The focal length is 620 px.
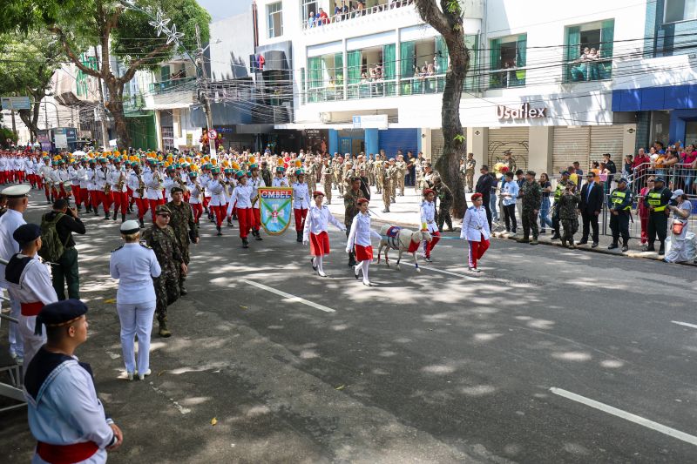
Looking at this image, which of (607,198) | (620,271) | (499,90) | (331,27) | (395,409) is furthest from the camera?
(331,27)

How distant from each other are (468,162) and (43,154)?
25.6 m

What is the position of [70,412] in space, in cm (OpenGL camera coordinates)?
(-158, -102, -351)

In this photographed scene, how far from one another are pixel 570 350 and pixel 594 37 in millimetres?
19232

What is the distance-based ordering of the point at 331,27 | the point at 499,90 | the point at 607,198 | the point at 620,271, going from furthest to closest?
the point at 331,27 > the point at 499,90 > the point at 607,198 > the point at 620,271

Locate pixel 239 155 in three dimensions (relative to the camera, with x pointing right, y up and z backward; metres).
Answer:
(-6.39, 4.48, -36.12)

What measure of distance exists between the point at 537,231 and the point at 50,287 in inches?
484

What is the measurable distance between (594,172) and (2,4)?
13.8m

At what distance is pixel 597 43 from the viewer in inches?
902

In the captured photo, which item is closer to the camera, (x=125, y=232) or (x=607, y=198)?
(x=125, y=232)

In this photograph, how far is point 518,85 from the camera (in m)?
26.0

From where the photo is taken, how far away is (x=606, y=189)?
19.4 meters

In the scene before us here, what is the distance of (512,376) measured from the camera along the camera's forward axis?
7055mm

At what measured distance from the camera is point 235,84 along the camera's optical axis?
42.3 meters

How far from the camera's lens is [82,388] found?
356cm

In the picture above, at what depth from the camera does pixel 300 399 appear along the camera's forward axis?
6578 millimetres

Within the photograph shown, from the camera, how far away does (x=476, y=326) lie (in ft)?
29.1

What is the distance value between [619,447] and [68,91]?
6515 centimetres

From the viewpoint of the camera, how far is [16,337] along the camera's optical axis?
26.4ft

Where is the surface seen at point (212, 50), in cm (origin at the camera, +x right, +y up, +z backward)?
(-1017, 1358, -4606)

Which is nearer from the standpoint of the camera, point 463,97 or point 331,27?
point 463,97

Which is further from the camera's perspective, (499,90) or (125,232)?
(499,90)

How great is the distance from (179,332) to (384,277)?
4.56 meters
